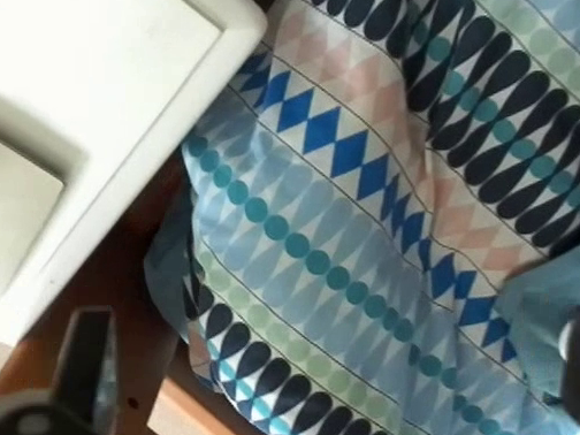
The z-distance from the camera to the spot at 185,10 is 21.4in.
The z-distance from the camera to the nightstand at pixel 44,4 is 21.6in.
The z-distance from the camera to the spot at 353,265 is 24.0in.
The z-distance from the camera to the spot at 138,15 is 21.6in.
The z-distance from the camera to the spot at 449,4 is 23.6in.
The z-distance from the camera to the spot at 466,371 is 27.7in.
